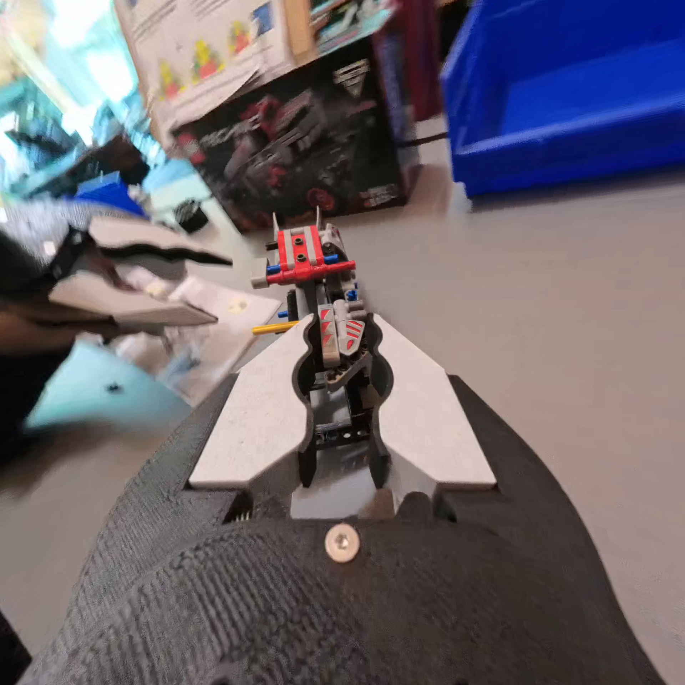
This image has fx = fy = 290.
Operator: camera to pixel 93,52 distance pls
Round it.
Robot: 4.14 m.
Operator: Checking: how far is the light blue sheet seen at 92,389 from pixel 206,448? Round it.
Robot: 0.37 m.
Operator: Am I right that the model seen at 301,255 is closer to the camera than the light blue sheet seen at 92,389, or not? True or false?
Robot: True.
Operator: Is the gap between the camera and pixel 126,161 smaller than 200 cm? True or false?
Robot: False.
